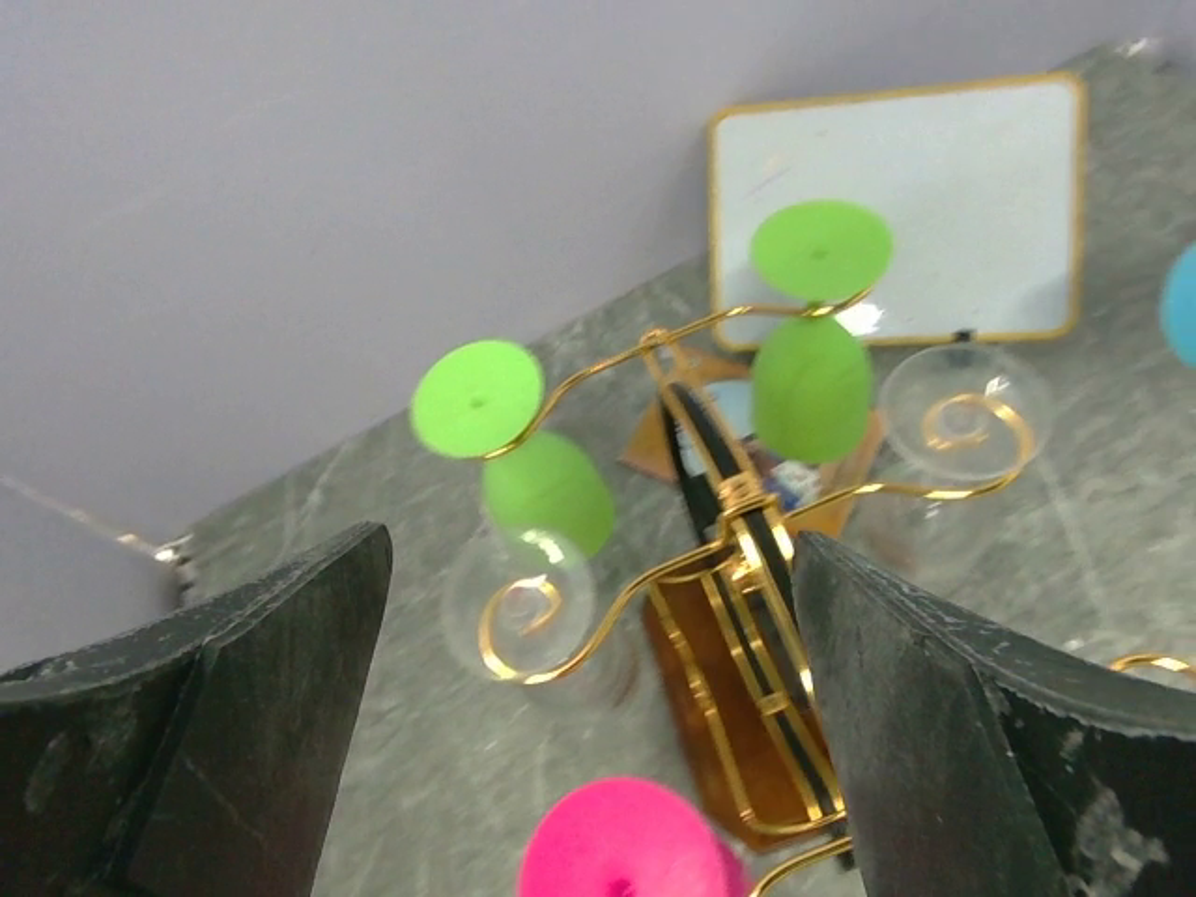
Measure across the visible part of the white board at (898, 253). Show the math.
Actual size ≈ 20.9 cm
Opposite edges: (895, 92), (901, 342)
Size in the image = √((901 − 895)² + (342 − 92)²) = 250 px
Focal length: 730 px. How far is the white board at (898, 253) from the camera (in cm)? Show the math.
Depth = focal length × actual size ÷ size in the image = 730 × 20.9 ÷ 250 = 61.0 cm
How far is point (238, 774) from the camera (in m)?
0.089
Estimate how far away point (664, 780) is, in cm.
52.7
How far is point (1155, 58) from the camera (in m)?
0.783
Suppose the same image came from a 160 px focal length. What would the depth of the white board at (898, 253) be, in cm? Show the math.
Depth = focal length × actual size ÷ size in the image = 160 × 20.9 ÷ 250 = 13.4 cm
